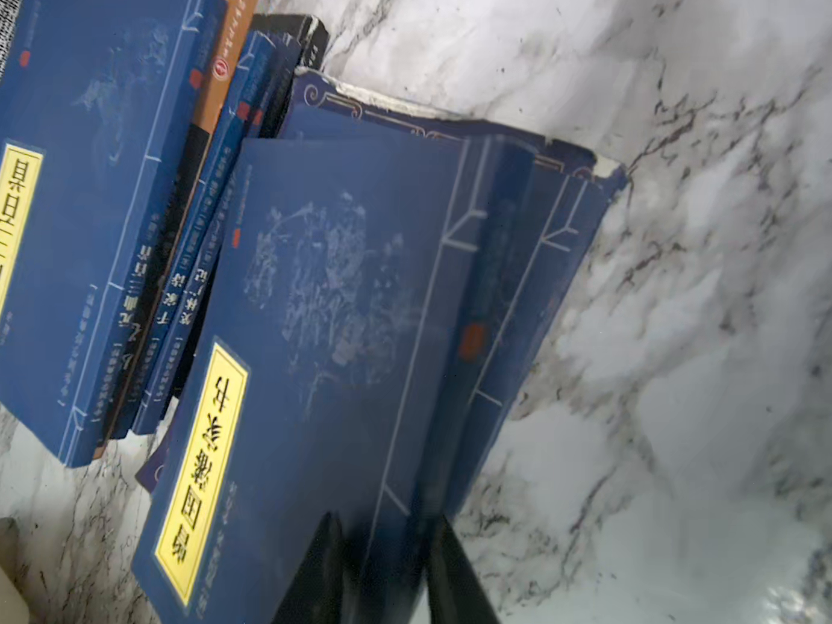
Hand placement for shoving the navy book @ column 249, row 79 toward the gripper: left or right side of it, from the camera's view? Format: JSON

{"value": "left"}

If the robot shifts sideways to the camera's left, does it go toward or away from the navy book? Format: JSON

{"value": "toward"}

